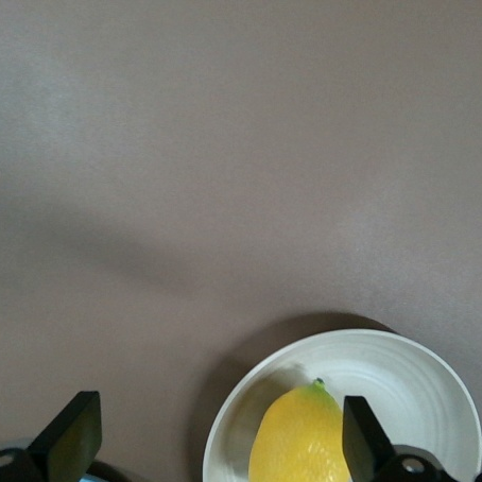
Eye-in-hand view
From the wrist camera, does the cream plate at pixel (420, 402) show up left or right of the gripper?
right
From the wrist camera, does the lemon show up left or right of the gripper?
right
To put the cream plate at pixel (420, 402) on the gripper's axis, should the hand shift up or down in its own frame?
down
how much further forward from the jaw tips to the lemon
approximately 63 mm
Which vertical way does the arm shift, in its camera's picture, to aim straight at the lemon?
down
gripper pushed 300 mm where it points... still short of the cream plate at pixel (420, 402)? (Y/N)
N
